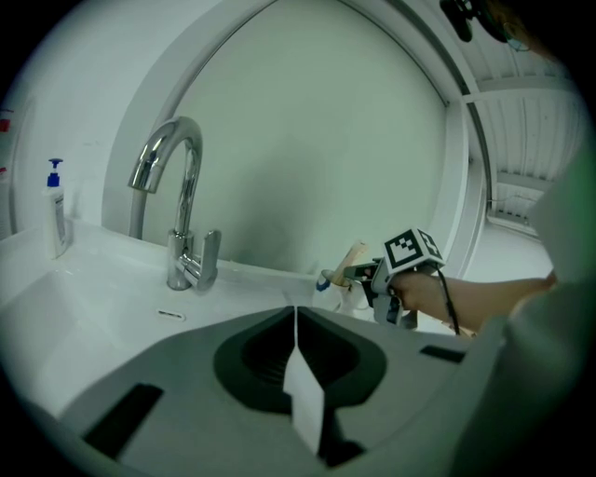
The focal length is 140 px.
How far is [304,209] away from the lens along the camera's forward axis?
46.9 cm

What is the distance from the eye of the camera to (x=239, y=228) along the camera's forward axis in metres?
0.415

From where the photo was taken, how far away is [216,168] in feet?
1.130

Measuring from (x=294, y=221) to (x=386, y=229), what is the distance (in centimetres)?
48.7

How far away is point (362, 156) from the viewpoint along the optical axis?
48.6 cm

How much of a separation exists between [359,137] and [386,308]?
1.933 feet

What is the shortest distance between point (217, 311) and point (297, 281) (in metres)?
0.205

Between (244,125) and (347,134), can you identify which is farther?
(347,134)

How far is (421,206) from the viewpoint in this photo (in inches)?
28.29

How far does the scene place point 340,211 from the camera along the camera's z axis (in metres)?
0.519

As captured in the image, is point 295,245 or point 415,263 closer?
point 415,263

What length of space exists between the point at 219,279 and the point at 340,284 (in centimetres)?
27.4

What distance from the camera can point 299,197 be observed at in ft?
1.482

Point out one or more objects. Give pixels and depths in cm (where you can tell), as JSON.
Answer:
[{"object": "chrome faucet", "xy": [178, 214], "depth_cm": 17.5}, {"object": "blue-topped bottle", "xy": [57, 206]}]

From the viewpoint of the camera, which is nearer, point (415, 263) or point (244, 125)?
point (415, 263)

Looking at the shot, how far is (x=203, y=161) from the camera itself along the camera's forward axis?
32.6 cm

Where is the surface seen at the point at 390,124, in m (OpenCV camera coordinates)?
(0.445, -0.545, 0.487)

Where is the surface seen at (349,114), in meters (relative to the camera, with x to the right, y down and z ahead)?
(0.201, -0.479, 0.418)
